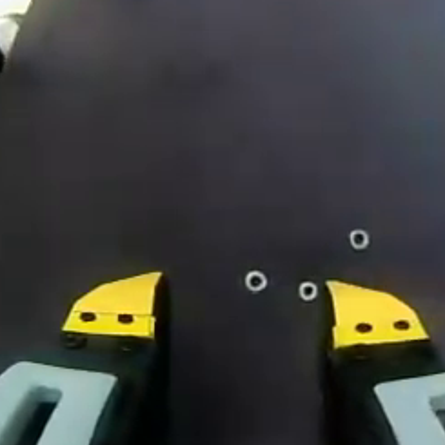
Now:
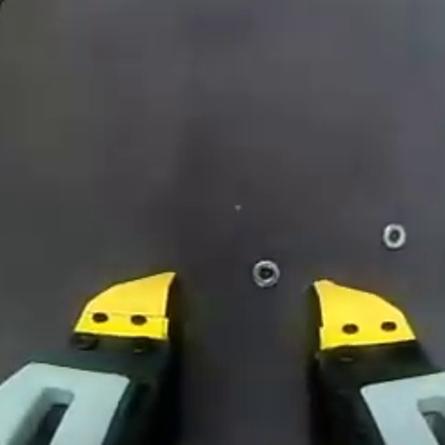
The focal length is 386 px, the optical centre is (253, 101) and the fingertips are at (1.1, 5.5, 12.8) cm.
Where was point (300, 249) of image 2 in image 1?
[281, 258]
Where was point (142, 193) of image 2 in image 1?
[138, 222]
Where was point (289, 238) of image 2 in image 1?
[268, 250]
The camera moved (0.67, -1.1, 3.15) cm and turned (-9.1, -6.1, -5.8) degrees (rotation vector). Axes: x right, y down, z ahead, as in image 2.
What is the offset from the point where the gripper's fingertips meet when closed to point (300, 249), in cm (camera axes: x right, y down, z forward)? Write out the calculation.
In image 1: (281, 258)
Lens distortion: large, but it has little effect on this depth
Corrected for the turn = (281, 258) rotated by (9.1, 6.1, 5.8) degrees = (308, 196)
Disparity in y = 196 - 249 = -53 px
Pixels from centre = 196 - 101 = 95 px
Depth = (focal length * move down - pixels from centre * move ahead) / disparity = (386 * (-1.1) - 95 * 3.15) / (-53) = (-424.6 - 299.25) / (-53) = -723.85 / (-53) = 13.7 cm
Right of the camera ~ 1.7 cm
Down from the camera ~ 5.6 cm
Offset = (right, down, depth) - fingertips = (1.7, 5.6, 13.7) - (1.1, 5.5, 12.8) = (0.6, 0.1, 0.9) cm
Between the fingers? maybe
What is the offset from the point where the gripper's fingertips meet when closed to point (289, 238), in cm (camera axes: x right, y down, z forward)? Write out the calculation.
In image 1: (268, 250)
Lens distortion: small
Corrected for the turn = (268, 250) rotated by (9.1, 6.1, 5.8) degrees = (296, 187)
Disparity in y = 187 - 238 = -51 px
Pixels from centre = 187 - 101 = 86 px
Depth = (focal length * move down - pixels from centre * move ahead) / disparity = (386 * (-1.1) - 86 * 3.15) / (-51) = (-424.6 - 270.9) / (-51) = -695.5 / (-51) = 13.6 cm
Right of the camera ~ 1.3 cm
Down from the camera ~ 5.1 cm
Offset = (right, down, depth) - fingertips = (1.3, 5.1, 13.6) - (1.1, 5.5, 12.8) = (0.2, -0.4, 0.8) cm
Between the fingers? maybe
